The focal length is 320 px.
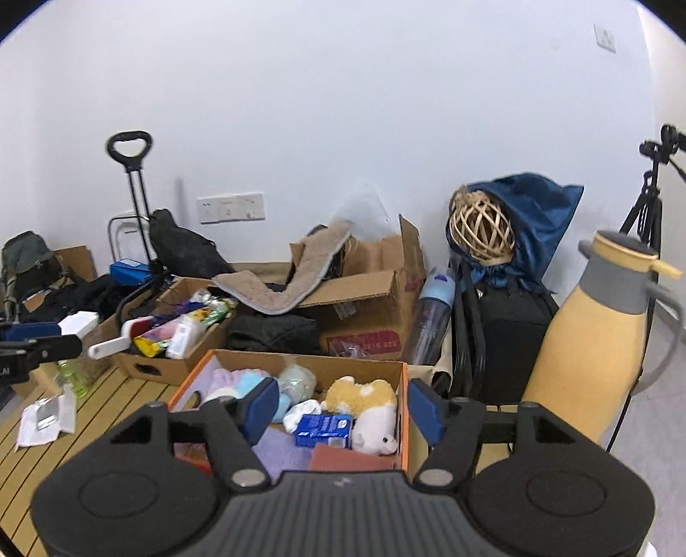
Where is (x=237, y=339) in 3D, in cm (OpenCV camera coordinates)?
(-20.6, 5.8, 59.2)

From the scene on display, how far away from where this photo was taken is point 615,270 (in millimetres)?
227

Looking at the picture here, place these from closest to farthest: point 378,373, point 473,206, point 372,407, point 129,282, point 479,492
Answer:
point 479,492
point 372,407
point 378,373
point 473,206
point 129,282

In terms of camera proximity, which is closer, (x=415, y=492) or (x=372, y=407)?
(x=415, y=492)

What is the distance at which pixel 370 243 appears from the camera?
34.28 inches

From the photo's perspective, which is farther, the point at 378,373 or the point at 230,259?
the point at 230,259

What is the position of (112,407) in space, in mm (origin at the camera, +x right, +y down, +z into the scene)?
(-446, 188, 474)

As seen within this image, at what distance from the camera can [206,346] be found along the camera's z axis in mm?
556

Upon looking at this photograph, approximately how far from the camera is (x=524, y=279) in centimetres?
71.8

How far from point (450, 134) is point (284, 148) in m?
0.49

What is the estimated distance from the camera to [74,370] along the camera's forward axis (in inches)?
18.66

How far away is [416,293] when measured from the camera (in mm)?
671

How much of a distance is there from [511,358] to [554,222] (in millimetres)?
360

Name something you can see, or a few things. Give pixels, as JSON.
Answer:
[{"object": "orange-edged box", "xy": [405, 412]}]

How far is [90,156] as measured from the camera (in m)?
0.93

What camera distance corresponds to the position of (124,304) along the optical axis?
723mm

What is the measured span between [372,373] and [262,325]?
220mm

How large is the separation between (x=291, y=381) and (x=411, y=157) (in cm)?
71.0
